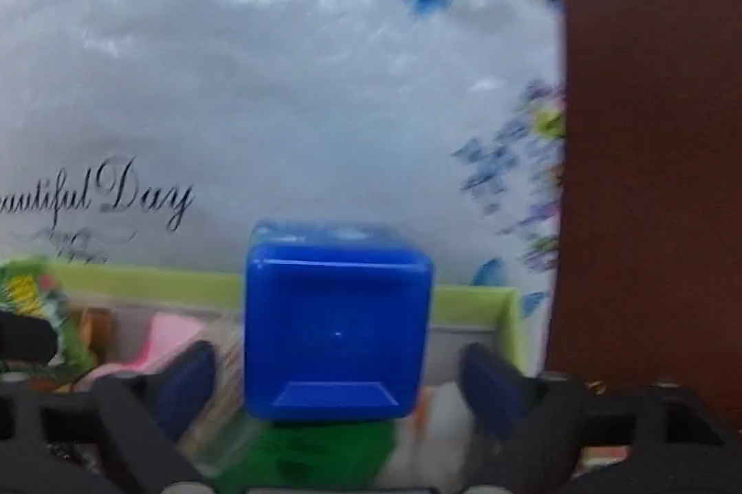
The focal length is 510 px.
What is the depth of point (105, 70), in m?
0.205
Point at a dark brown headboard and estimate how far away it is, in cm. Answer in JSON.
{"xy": [723, 216], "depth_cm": 17.0}
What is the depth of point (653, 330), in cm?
19.5
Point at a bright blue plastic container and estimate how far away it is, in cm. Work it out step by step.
Location: (337, 306)
Edge pixels: (245, 320), (427, 327)
Size in pixels = √((427 - 245)² + (327 - 320)²) = 182 px
Actual size ≈ 4.6 cm
Depth = focal length · actual size / size in pixels = 510 · 4.6 / 182 = 12.9 cm
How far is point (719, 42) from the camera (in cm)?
14.7
